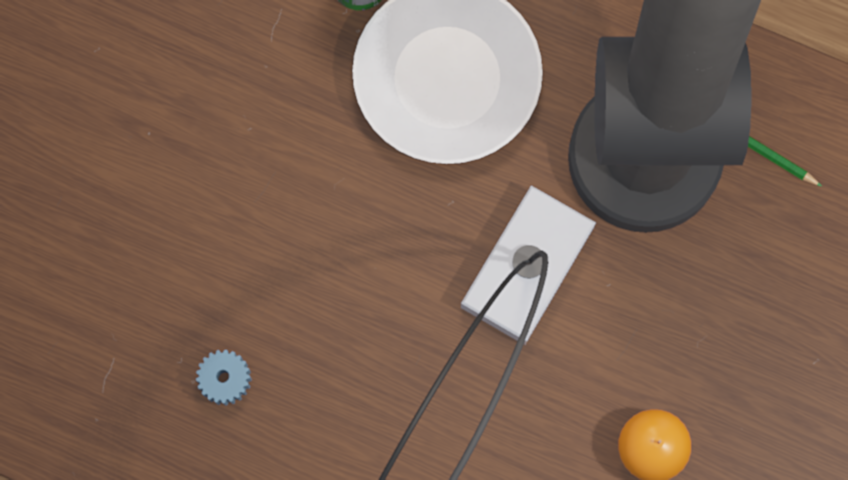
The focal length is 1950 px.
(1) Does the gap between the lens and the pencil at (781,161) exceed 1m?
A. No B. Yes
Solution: B
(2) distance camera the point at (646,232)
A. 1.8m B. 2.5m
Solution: A
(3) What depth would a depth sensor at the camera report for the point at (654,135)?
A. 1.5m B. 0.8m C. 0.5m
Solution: A
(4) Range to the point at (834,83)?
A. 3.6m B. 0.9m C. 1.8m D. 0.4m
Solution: C
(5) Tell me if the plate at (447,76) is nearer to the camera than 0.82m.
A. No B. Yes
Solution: A
